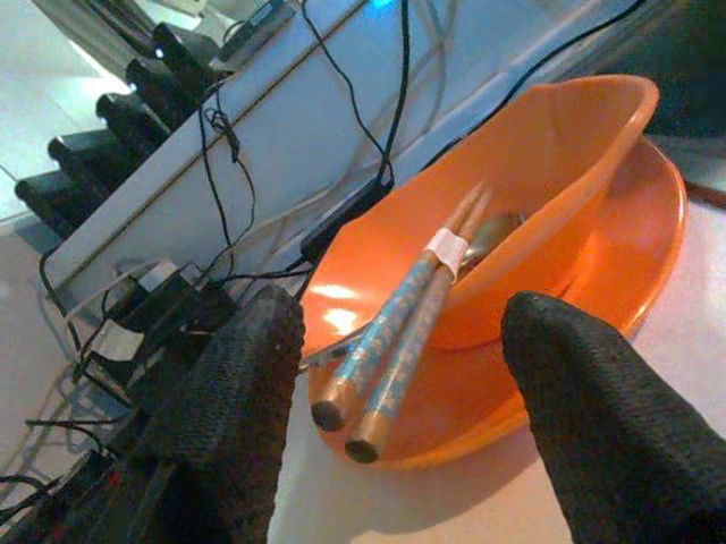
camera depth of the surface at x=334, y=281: 28 cm
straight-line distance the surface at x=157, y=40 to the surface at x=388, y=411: 63 cm
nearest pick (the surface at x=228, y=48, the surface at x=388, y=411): the surface at x=388, y=411
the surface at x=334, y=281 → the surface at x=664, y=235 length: 17 cm
